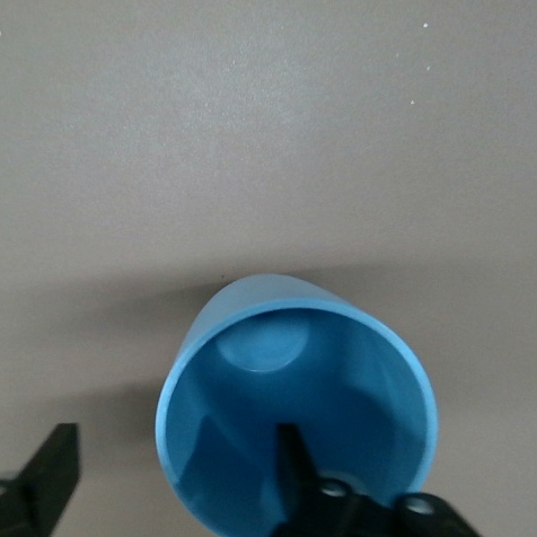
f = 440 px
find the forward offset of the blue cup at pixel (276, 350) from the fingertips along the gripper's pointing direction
53 millimetres or so.
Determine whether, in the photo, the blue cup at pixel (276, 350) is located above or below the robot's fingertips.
The blue cup at pixel (276, 350) appears above the robot's fingertips in the photo.
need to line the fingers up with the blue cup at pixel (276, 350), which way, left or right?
It's right for the blue cup at pixel (276, 350).
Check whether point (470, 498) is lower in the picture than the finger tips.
Yes.
